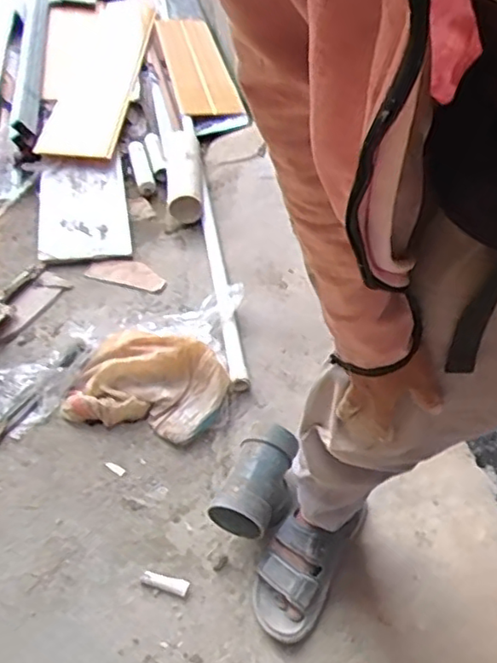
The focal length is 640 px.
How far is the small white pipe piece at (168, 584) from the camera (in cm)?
99.7
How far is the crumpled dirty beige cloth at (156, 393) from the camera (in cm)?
123.5
